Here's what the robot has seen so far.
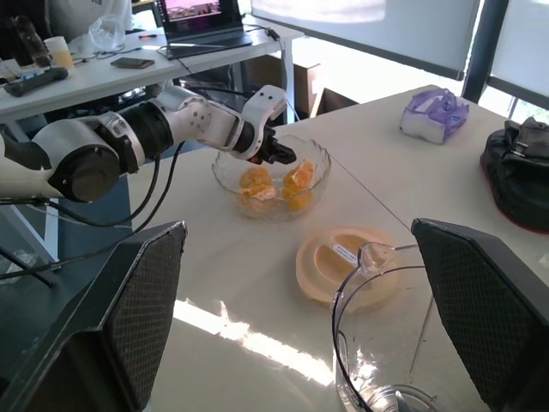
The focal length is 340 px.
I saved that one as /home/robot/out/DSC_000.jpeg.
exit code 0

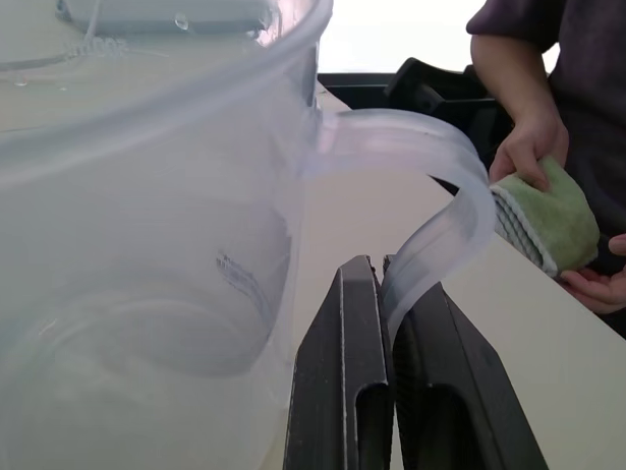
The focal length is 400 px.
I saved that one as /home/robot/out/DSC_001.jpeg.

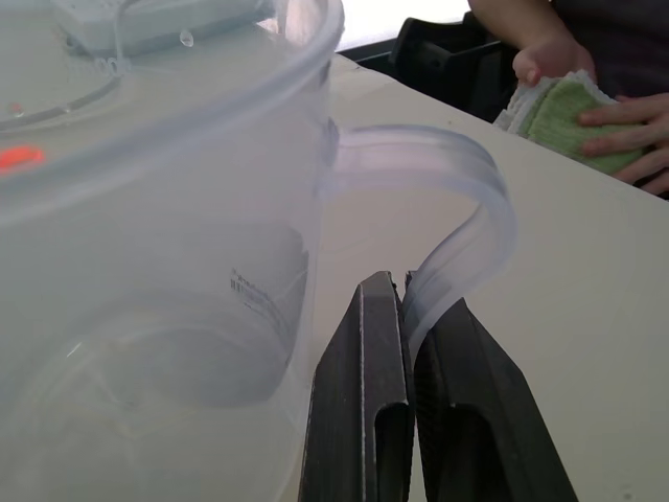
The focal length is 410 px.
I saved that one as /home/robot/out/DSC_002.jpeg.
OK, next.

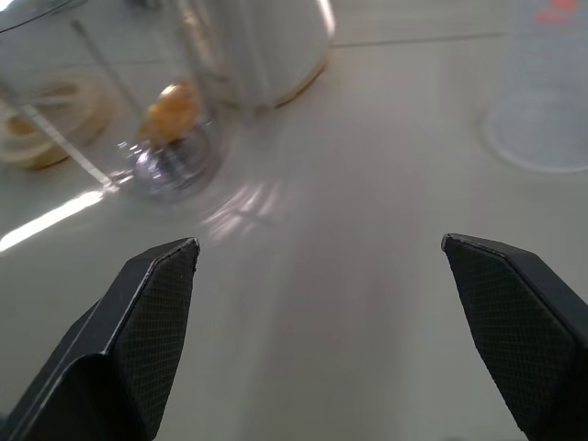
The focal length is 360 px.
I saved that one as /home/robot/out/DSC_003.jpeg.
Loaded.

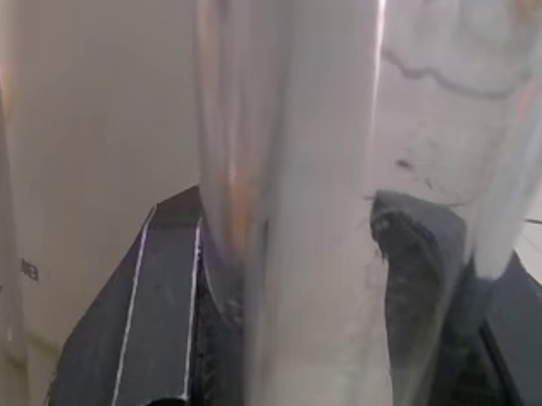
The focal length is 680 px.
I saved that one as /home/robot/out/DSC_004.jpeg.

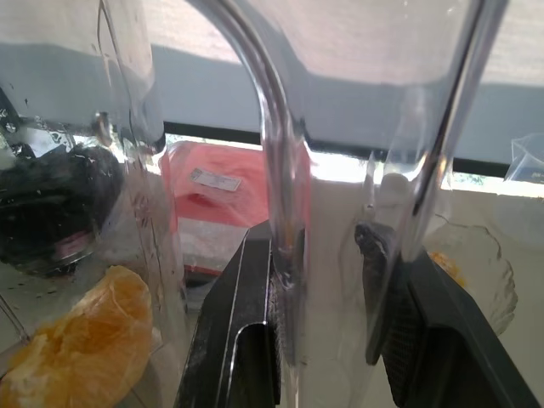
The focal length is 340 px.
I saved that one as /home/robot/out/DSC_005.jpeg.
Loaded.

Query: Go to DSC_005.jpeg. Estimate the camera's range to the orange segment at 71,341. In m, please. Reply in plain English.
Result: Somewhere near 0.112 meters.
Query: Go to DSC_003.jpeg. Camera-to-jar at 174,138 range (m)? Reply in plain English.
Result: 0.302 meters or so.
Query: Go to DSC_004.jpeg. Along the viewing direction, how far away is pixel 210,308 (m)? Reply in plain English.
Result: Looks like 0.071 meters.
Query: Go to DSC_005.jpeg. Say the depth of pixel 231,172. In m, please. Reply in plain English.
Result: Around 0.413 meters.
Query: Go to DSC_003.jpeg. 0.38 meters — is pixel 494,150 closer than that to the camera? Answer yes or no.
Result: yes
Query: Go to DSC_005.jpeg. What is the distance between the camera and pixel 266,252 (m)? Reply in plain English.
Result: Roughly 0.073 meters.
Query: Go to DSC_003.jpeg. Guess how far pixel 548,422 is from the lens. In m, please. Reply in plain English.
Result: I'd estimate 0.062 meters.
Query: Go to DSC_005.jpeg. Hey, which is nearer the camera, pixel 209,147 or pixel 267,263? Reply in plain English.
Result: Pixel 267,263 is in front.
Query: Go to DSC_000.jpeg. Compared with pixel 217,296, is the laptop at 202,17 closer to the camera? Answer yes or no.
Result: no
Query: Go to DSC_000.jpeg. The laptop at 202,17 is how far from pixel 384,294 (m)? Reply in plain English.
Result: About 1.407 meters, straight-line.
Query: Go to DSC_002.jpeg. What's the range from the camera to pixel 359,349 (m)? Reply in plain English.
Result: Approximately 0.066 meters.
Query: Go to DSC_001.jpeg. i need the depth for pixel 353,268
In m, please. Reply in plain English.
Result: Maybe 0.077 meters.
